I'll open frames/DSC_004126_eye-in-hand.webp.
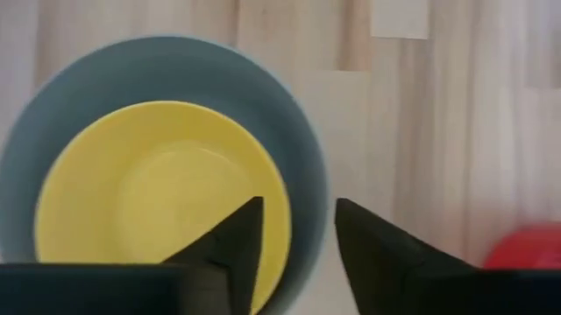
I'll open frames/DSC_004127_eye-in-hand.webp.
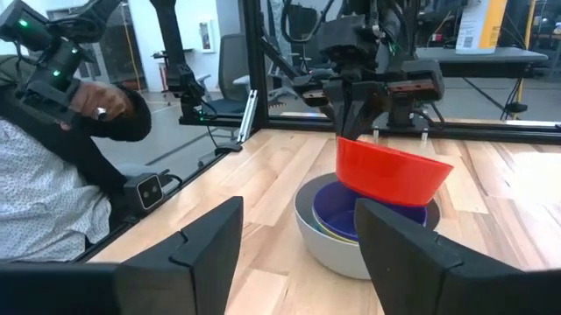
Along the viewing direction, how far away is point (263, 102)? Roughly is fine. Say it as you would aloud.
Seventy-six centimetres
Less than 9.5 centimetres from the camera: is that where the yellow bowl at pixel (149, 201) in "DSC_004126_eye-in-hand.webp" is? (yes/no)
No
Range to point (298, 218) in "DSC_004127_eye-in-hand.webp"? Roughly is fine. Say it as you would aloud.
Thirty-one centimetres
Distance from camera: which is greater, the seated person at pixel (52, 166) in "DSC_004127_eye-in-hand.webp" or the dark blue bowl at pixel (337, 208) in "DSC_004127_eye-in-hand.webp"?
The seated person
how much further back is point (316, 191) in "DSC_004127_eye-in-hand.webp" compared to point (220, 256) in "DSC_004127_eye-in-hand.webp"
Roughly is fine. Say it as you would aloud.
Twenty-eight centimetres
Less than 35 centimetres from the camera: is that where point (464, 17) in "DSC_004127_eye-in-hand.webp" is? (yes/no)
No
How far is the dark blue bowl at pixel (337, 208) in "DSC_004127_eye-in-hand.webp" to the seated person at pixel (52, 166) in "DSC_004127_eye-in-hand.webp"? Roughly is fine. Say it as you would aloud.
Sixty-four centimetres
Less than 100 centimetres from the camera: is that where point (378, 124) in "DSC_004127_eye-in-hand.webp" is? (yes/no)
Yes
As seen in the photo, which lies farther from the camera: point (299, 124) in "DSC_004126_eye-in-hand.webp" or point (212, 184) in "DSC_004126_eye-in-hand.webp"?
Point (212, 184) in "DSC_004126_eye-in-hand.webp"
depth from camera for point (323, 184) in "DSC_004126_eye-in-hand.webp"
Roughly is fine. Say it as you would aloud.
Fourteen centimetres
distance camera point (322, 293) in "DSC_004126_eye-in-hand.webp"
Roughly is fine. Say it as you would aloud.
Nineteen centimetres
